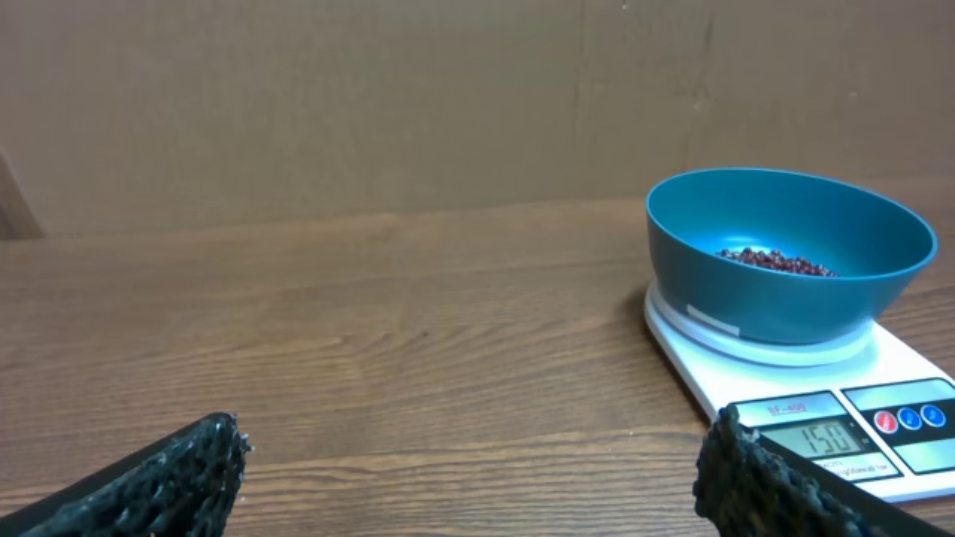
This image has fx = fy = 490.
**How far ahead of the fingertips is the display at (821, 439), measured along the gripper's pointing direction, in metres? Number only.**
0.129

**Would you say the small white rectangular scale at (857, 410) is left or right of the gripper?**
right

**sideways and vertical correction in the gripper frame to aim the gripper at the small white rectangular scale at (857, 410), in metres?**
0.222 right; 0.126 down

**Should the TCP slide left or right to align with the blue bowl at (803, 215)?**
right

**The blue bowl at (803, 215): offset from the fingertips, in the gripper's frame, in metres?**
0.255 right; 0.056 down; 0.288 forward

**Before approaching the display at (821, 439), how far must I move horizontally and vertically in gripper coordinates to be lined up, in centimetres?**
19.2 right; 13.1 down

